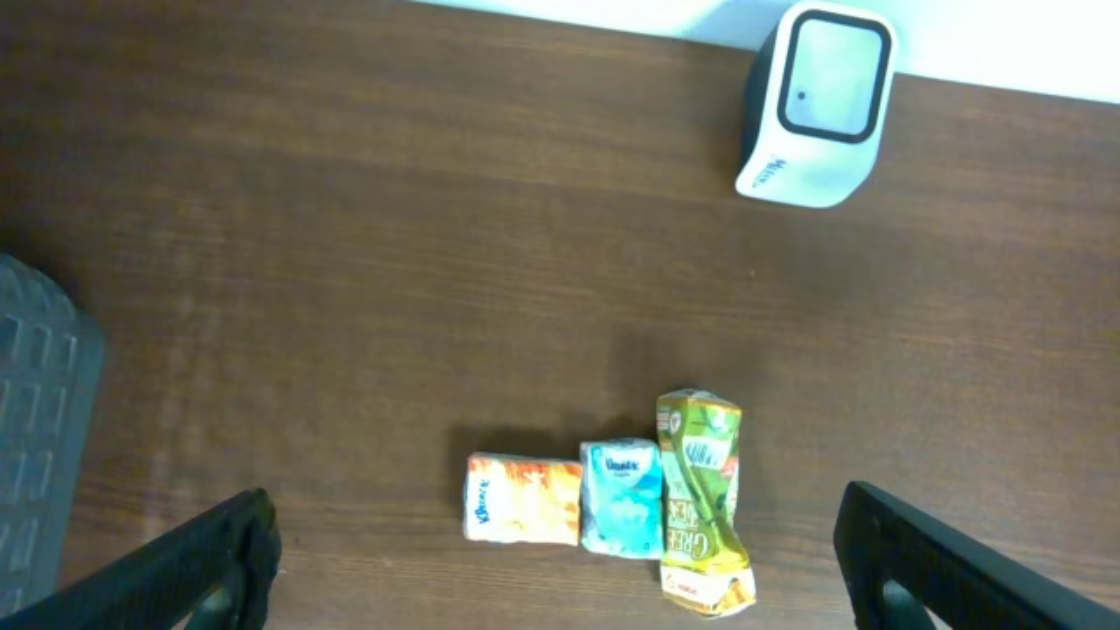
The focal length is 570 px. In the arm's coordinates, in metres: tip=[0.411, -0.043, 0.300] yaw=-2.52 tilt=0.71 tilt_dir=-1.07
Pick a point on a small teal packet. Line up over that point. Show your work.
Small teal packet: pixel (623, 475)
Spot straight below the gripper: (518, 475)
Error right in the image ≈ 0.068 m
Error up in the image ≈ 0.000 m
Image right, in the arm's axes = (cos(yaw), sin(yaw)) = (cos(-2.52), sin(-2.52)) = (-0.813, -0.582)
Image up, in the arm's axes = (-sin(yaw), cos(yaw)) = (0.582, -0.813)
Move = error right × image right + error up × image up = 0.068 × (-0.813, -0.582) + 0.000 × (0.582, -0.813) = (-0.055, -0.040) m
New position = tip + move = (0.411, -0.043) + (-0.055, -0.040) = (0.356, -0.083) m
Distance to move = √((-0.055)² + (-0.040)²) = 0.068 m
Already lined up (within 0.02 m)? 0.068 ≥ 0.02, so no
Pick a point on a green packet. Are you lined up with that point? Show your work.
Green packet: pixel (706, 562)
Spot straight below the gripper: (518, 475)
Error right in the image ≈ 0.116 m
Error up in the image ≈ -0.051 m
Image right, in the arm's axes = (cos(yaw), sin(yaw)) = (cos(-2.52), sin(-2.52)) = (-0.813, -0.582)
Image up, in the arm's axes = (-sin(yaw), cos(yaw)) = (0.582, -0.813)
Move = error right × image right + error up × image up = 0.116 × (-0.813, -0.582) + (-0.051) × (0.582, -0.813) = (-0.124, -0.026) m
New position = tip + move = (0.411, -0.043) + (-0.124, -0.026) = (0.287, -0.069) m
Distance to move = √((-0.124)² + (-0.026)²) = 0.127 m
Lined up (within 0.02 m)? 0.127 ≥ 0.02, so no
